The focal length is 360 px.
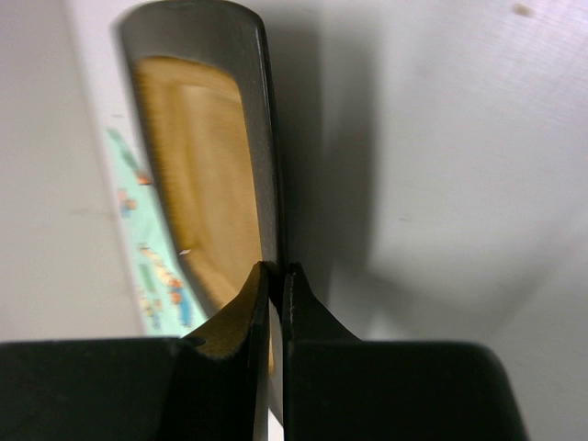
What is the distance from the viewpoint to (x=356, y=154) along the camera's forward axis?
13.1cm

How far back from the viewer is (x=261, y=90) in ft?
0.384

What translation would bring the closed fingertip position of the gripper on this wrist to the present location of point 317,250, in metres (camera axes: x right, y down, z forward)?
(0.015, -0.007, 0.021)

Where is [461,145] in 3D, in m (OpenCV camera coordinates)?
(0.046, -0.021, 0.100)

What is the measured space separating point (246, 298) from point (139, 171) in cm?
30.3

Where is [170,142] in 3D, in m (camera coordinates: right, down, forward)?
(-0.082, -0.053, 0.238)

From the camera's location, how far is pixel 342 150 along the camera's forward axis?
136 millimetres

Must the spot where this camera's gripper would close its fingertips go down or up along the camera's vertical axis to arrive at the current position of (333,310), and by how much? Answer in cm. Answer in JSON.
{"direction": "down", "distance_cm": 2.3}

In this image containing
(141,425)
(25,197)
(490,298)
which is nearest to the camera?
(141,425)

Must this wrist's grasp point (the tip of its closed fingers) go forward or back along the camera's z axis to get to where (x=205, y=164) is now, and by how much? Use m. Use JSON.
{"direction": "forward", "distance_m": 0.069}

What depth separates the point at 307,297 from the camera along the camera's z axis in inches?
4.11

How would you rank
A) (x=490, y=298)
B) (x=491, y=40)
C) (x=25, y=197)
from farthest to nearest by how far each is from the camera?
(x=25, y=197)
(x=490, y=298)
(x=491, y=40)

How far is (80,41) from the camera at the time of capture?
375 mm

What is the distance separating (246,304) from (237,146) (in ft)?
0.334

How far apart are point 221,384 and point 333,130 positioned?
0.108 metres

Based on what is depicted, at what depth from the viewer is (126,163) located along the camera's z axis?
39.1 cm

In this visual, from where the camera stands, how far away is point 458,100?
96 mm

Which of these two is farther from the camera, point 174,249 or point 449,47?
point 174,249

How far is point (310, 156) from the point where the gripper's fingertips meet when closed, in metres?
0.048

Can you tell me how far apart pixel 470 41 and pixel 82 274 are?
2.462ft

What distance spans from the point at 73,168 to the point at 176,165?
14.77 inches

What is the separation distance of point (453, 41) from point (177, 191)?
211mm

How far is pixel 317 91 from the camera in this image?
0.135 meters

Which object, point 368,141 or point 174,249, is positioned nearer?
point 368,141

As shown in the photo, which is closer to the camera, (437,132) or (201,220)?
(437,132)

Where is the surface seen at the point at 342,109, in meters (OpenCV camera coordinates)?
(0.017, -0.040, 0.129)

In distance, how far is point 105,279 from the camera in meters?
0.724
